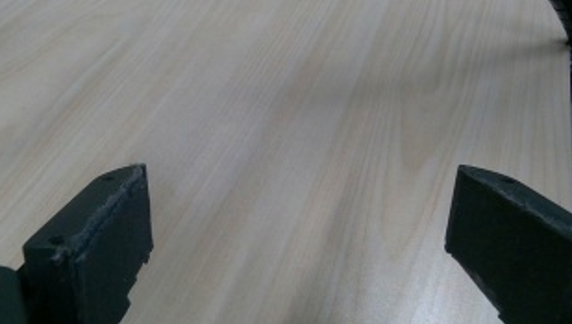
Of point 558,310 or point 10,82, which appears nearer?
point 558,310

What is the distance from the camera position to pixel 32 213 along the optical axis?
0.493ft

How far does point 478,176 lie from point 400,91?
0.406 ft

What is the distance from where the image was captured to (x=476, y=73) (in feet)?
0.72

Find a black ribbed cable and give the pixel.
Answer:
(563,12)

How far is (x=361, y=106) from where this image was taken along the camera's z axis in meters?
0.20

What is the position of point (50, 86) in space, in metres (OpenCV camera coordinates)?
(-0.113, -0.037, 0.187)

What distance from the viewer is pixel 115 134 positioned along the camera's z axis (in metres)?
0.17

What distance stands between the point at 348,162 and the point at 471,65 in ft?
0.33

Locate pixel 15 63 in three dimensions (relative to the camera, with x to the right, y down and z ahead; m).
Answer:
(-0.135, -0.049, 0.193)

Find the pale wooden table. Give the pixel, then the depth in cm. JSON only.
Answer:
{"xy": [261, 80], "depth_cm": 20.2}

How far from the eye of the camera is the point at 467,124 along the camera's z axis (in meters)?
0.20

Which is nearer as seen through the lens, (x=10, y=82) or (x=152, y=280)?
(x=152, y=280)

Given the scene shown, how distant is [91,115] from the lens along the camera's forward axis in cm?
17.9

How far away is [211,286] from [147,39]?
138 millimetres

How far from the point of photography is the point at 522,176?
0.18 m

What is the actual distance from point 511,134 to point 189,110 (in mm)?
155

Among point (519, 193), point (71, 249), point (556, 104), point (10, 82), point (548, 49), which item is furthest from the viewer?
point (548, 49)

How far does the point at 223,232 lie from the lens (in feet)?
0.51
